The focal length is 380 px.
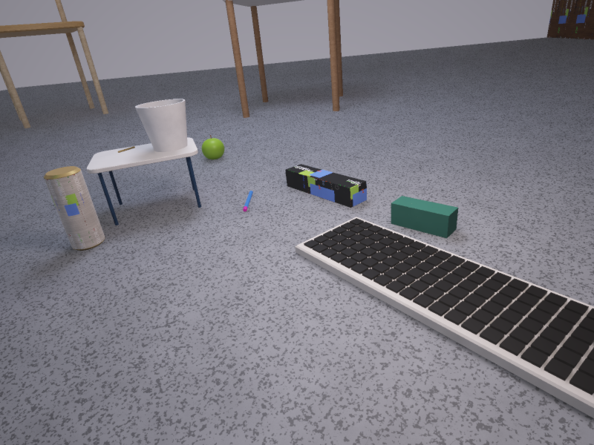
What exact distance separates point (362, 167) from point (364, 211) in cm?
23.8

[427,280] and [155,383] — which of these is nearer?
[155,383]

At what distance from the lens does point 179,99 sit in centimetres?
75.4

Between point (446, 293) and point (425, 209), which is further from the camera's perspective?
point (425, 209)

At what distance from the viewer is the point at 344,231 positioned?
0.588 m

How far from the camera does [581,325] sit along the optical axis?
1.203 ft

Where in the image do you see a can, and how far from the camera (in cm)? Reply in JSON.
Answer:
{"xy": [75, 207], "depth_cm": 61.3}

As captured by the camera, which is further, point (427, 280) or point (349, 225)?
point (349, 225)

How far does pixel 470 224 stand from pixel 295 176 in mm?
348

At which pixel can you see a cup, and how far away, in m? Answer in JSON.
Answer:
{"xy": [165, 124], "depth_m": 0.704}

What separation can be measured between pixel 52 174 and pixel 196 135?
2.744 feet

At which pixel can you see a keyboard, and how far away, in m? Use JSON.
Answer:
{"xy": [469, 305], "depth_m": 0.408}

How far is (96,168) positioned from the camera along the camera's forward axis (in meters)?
0.671

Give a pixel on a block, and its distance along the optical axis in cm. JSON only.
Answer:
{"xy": [424, 216], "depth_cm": 58.0}

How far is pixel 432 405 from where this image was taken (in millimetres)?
325

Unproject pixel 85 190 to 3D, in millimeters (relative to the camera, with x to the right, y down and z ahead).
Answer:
(-344, -51, 623)

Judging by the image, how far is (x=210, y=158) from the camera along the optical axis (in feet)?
3.480

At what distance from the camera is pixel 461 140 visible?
3.330 feet

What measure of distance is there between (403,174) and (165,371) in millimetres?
624

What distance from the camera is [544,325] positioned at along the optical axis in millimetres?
375

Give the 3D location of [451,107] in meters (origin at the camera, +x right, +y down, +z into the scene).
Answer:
(0.566, -0.424, 1.410)
